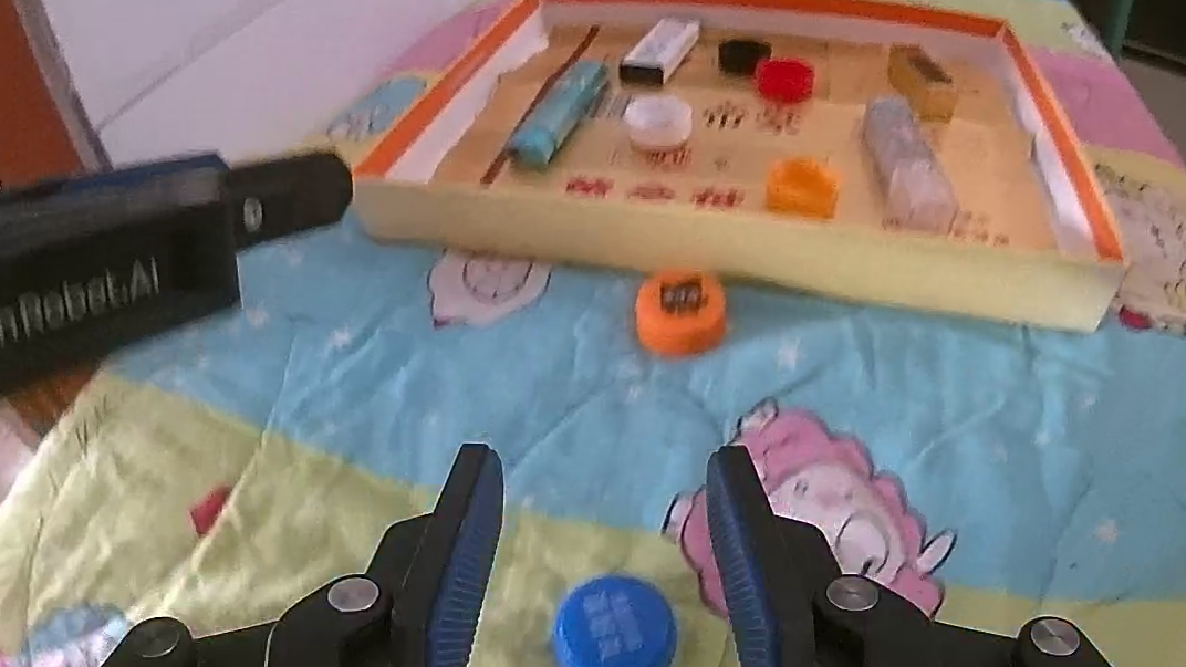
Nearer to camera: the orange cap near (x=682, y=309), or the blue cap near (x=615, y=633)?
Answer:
blue cap
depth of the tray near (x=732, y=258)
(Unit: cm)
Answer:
23.4
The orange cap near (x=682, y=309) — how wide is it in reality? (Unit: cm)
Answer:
3.0
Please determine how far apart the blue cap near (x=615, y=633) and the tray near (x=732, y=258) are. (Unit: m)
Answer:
0.133
